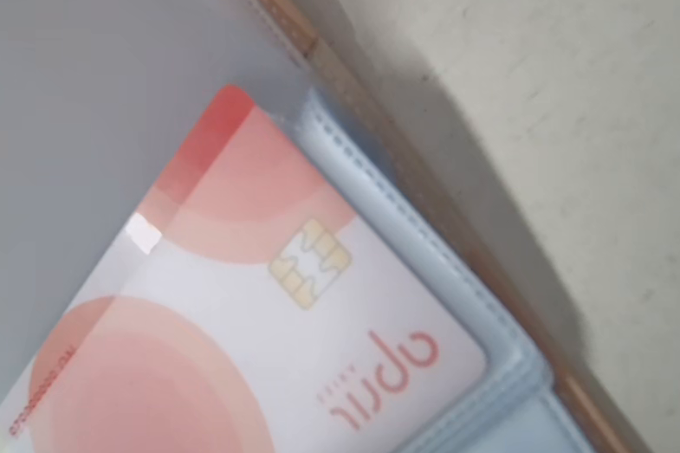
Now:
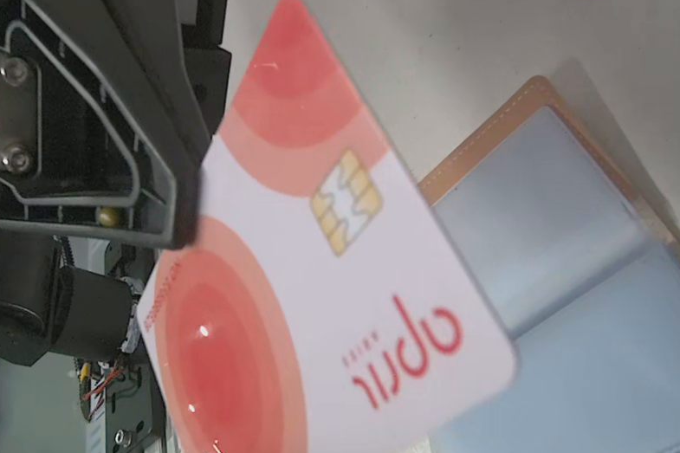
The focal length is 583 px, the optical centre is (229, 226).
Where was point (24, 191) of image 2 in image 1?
moved
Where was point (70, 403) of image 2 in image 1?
out of view
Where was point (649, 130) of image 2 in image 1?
out of view
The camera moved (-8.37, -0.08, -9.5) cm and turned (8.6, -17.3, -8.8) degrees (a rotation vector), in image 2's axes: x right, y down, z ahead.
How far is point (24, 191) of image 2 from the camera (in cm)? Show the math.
In image 1: it moved, so can't triangulate
Estimated depth ≈ 14.7 cm
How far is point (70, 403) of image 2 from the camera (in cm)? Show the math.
In image 1: out of view, so can't triangulate
Estimated depth ≈ 50.1 cm
